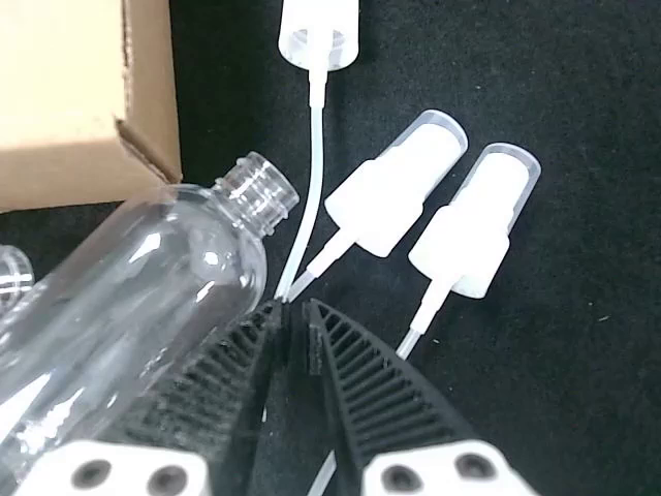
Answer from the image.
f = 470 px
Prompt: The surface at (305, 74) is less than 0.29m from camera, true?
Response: Yes

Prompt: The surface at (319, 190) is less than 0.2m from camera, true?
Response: Yes

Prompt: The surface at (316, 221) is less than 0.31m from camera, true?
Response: Yes

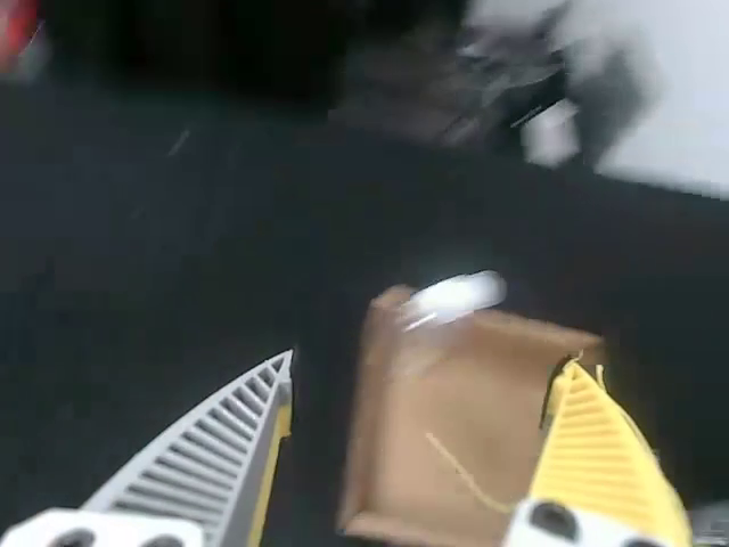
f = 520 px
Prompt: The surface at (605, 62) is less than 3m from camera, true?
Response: Yes

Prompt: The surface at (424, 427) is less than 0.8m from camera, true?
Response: Yes

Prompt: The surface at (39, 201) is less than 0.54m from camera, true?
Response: Yes

